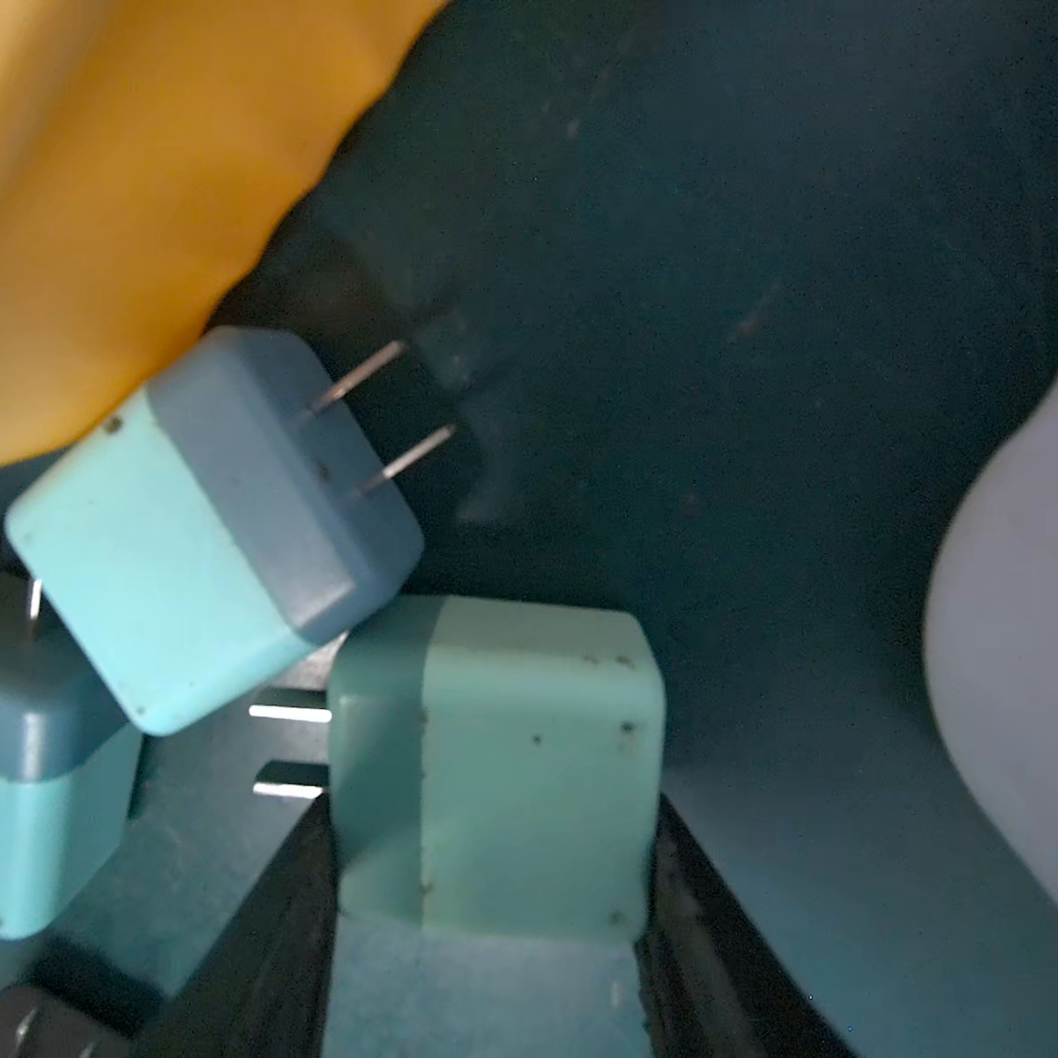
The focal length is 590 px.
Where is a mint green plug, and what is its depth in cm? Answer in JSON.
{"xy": [499, 707], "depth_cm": 8.1}
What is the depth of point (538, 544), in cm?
9.9
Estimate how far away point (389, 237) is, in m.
0.09
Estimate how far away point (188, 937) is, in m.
0.12
